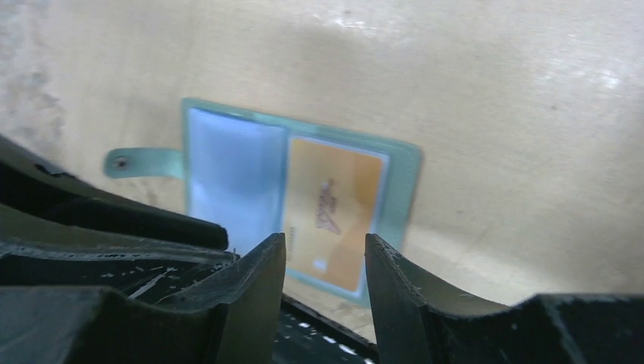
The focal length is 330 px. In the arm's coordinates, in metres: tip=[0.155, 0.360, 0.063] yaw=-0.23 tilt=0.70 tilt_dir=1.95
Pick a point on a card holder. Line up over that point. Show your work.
Card holder: pixel (307, 180)
Where the gripper would land: (361, 212)
Gap right in the picture ~ -0.034 m
Gap up in the picture ~ 0.017 m
Picture right, in the arm's axes = (cos(yaw), sin(yaw)) = (cos(-0.23), sin(-0.23)) = (0.974, -0.228)
Picture up, in the arm's axes = (-sin(yaw), cos(yaw)) = (0.228, 0.974)
Move = gap right * picture right + gap up * picture up = -0.034 * (0.974, -0.228) + 0.017 * (0.228, 0.974) = (-0.029, 0.024) m
Target = tip + move = (0.155, 0.360) + (-0.029, 0.024) = (0.126, 0.384) m
Length of the move = sqrt((-0.029)**2 + 0.024**2) = 0.038 m
Already lined up (within 0.02 m)? 0.038 >= 0.02, so no
